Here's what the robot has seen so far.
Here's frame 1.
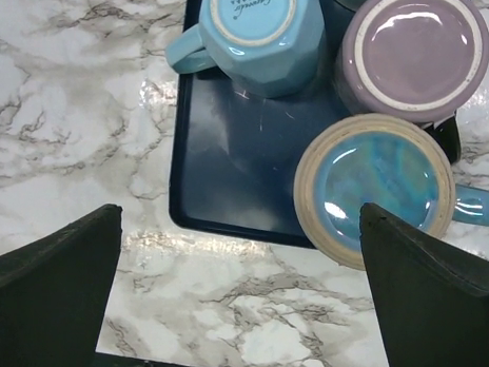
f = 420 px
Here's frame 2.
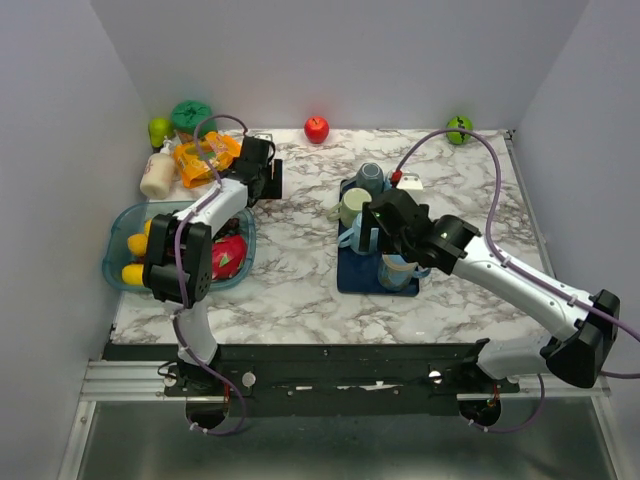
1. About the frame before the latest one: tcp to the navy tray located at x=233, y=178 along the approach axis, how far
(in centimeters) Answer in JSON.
{"estimate_cm": 12.8}
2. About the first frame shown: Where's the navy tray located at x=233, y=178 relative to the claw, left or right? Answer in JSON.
{"estimate": "left"}
